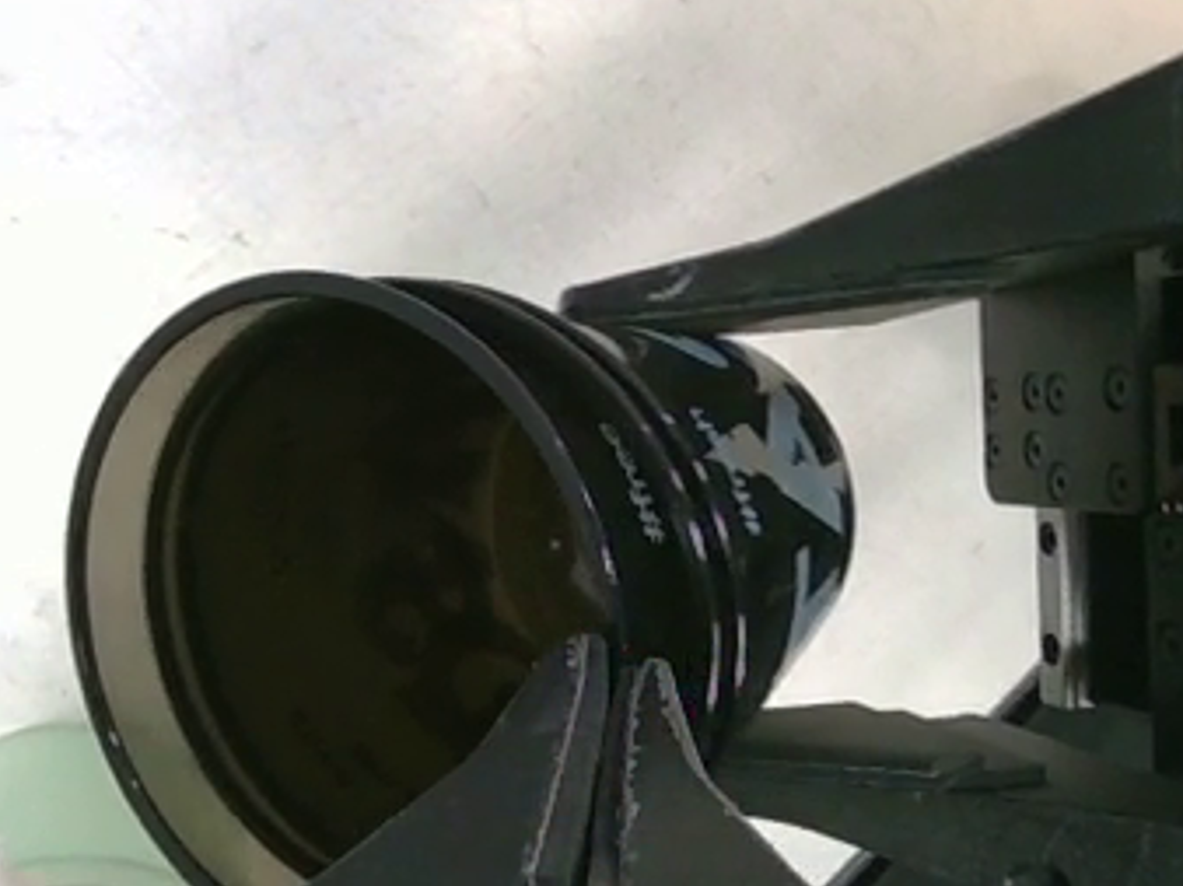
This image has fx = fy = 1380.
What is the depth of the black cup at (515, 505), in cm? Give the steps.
Physical span ≈ 12.1 cm
Endpoints: (75, 656), (813, 404)
Span in the image = √((813 - 75)² + (656 - 404)²) = 780 px
Depth = focal length · physical span / span in the image = 1380 · 12.1 / 780 = 21.4 cm
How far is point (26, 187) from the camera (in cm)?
40.4
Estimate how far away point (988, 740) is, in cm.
21.1
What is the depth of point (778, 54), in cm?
49.5
